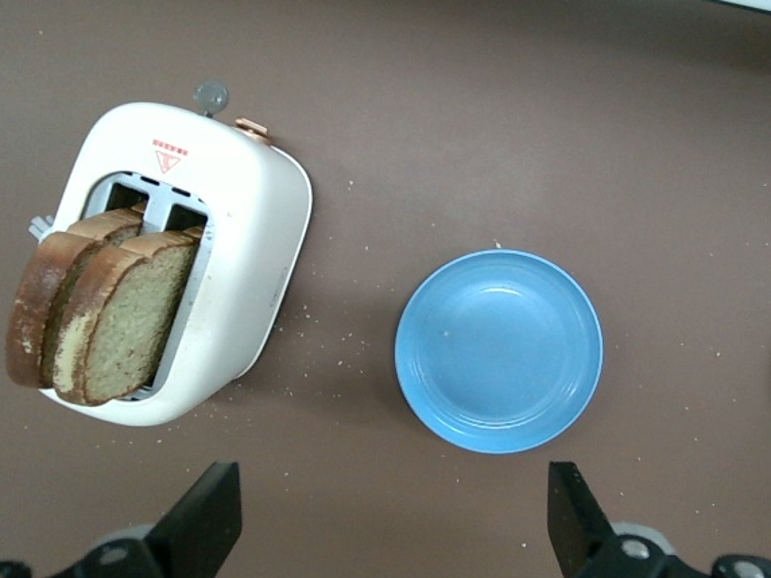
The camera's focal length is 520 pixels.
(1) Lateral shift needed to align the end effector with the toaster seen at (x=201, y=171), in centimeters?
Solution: 14.0 cm to the left.
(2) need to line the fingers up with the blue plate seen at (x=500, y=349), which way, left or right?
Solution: Should be right.
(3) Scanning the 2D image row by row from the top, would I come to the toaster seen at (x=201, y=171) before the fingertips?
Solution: Yes.
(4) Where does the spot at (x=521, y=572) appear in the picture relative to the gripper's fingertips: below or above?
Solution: In the picture, the spot at (x=521, y=572) is below the gripper's fingertips.
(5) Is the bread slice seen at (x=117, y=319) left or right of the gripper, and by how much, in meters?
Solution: Maybe 0.169 m to the left.
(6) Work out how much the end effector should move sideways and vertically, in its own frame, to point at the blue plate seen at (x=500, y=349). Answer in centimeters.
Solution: It's 8.0 cm to the right and 4.2 cm down.
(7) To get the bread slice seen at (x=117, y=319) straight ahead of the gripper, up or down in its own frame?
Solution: It's up.
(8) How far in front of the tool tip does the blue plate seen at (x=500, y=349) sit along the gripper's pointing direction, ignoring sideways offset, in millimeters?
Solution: Estimated 348 mm.
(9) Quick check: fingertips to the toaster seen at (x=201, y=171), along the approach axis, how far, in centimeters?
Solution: 18.8 cm forward.
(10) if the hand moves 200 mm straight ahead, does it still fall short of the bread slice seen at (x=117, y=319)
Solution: no
